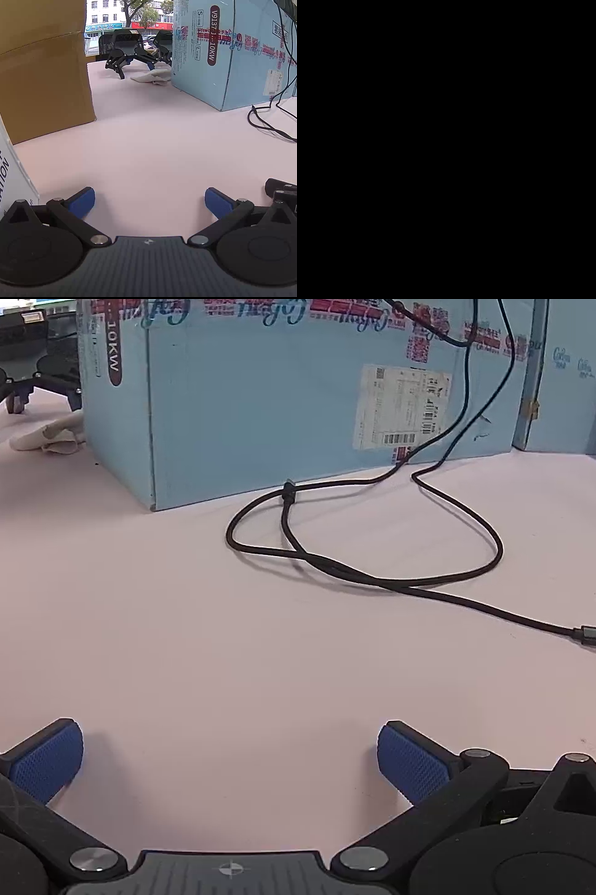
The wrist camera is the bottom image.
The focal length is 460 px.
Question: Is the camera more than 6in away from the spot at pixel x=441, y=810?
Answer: no

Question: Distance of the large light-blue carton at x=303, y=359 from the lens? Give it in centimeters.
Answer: ~29.5cm

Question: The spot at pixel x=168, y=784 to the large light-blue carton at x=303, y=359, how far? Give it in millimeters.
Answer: ~283mm

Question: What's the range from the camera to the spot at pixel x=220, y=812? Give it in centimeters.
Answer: ~12.9cm

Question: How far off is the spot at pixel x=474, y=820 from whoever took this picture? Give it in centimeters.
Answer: ~7.2cm

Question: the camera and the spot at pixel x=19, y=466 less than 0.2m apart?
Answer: no

